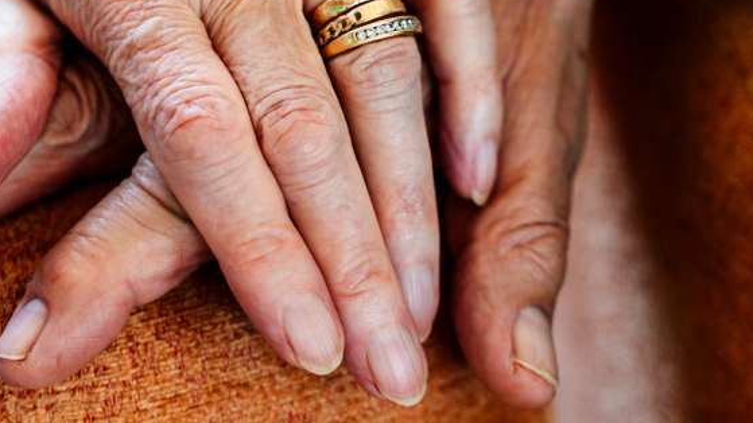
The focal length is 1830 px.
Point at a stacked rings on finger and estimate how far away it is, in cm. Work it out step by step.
Position in the image: (361, 18)
Edges: (311, 30), (406, 7)
Size in the image = sqrt((406 - 311)**2 + (30 - 7)**2) = 98 px
True size ~ 2.1 cm
Distance from the camera = focal length * true size / size in the image = 1830 * 2.1 / 98 = 39.2 cm
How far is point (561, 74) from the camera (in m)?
0.421
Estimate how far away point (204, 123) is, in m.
0.368
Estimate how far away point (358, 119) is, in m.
0.387
